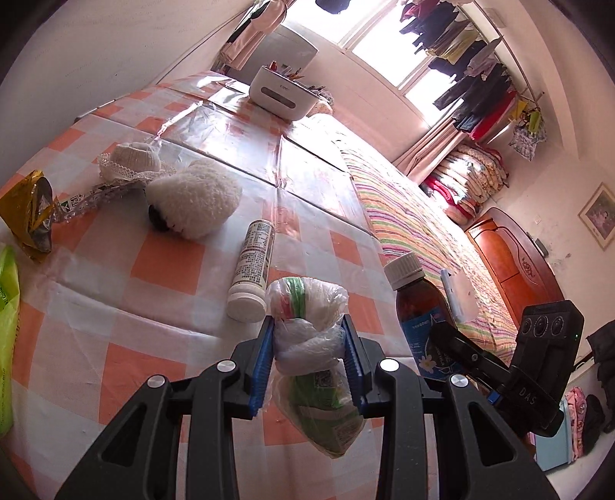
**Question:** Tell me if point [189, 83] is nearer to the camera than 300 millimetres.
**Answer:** No

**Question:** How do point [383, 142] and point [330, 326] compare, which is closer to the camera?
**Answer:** point [330, 326]

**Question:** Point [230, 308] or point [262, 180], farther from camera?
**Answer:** point [262, 180]

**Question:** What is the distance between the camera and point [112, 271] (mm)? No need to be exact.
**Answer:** 133

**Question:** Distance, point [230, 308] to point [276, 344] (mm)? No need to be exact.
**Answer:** 82

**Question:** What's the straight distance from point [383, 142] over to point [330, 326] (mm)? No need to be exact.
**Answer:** 2936

